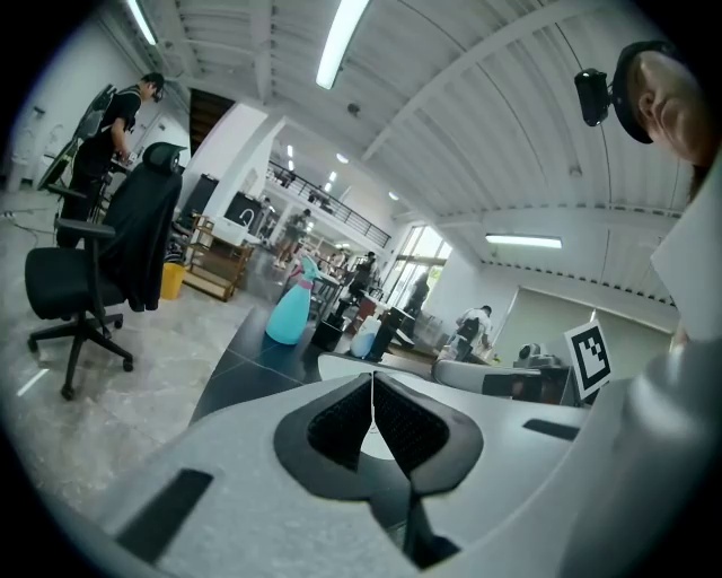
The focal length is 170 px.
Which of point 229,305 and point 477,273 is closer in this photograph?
point 229,305

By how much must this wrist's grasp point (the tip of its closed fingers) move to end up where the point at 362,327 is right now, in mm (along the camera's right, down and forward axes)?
(-15, 62, 388)

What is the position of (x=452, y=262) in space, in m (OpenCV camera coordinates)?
(2.605, -0.788, 4.718)

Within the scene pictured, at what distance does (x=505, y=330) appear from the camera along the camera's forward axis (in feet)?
10.253

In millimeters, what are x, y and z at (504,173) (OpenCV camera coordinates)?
(1651, -1371, 1449)

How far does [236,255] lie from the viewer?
2082mm

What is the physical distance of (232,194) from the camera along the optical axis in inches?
77.41

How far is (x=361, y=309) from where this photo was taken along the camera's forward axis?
2.885 metres

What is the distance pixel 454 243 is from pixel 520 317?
7.318ft

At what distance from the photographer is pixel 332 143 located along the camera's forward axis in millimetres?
2137

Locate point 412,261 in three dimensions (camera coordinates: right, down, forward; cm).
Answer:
(142.5, -83.5, 501.4)

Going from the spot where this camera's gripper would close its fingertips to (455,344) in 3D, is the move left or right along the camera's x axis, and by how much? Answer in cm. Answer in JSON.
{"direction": "right", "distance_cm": 36.6}

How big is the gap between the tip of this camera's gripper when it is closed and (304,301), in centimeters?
30.1

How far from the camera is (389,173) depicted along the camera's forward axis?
256.6cm

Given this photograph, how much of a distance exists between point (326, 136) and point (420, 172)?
1.556 metres

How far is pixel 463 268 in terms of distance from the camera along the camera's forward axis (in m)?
4.393

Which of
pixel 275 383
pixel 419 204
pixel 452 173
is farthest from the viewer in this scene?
pixel 419 204

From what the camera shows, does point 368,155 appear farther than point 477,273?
No

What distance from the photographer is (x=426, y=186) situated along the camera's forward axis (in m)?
2.561

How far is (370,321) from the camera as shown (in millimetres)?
495

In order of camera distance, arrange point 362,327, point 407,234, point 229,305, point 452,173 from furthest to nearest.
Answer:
point 407,234 > point 452,173 > point 229,305 > point 362,327

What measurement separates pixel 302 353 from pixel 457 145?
2.462 meters

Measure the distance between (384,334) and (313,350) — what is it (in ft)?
0.793

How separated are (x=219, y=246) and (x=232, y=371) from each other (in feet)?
8.712

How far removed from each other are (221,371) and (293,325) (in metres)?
0.180

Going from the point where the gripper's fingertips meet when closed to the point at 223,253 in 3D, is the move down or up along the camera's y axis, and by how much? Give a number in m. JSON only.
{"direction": "up", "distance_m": 0.556}
